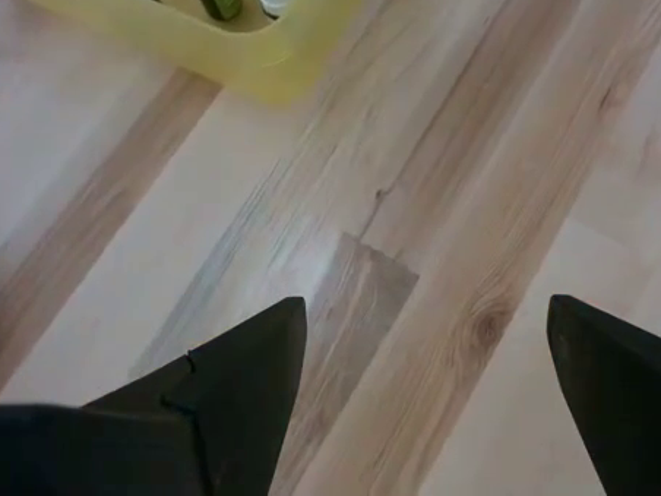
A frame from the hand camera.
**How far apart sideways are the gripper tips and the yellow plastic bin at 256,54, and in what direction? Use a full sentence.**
The lateral offset of the yellow plastic bin at 256,54 from the gripper fingertips is 0.062 metres to the left.

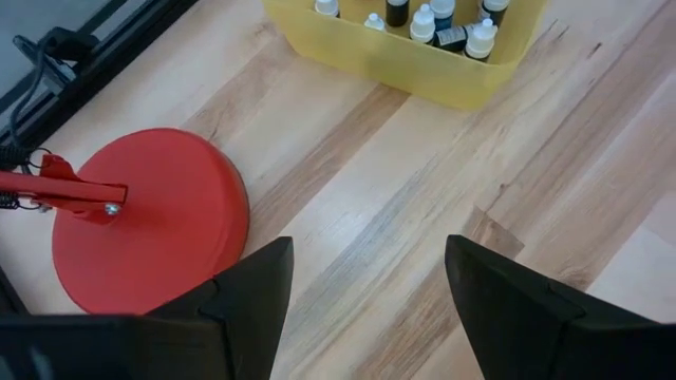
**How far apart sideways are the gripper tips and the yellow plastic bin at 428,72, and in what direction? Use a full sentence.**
The lateral offset of the yellow plastic bin at 428,72 from the gripper fingertips is 0.048 metres to the right.

